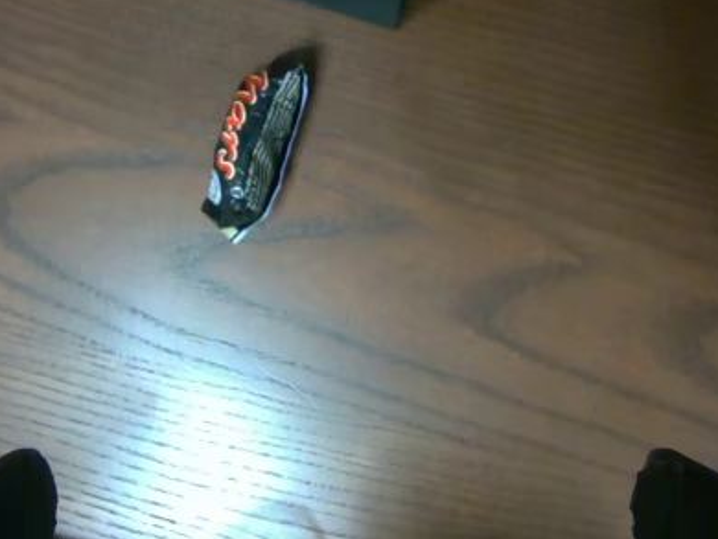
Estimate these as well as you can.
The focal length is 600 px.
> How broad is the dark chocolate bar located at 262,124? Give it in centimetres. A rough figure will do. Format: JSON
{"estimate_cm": 3}
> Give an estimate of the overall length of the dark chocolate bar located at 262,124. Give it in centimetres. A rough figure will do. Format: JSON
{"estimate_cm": 9}
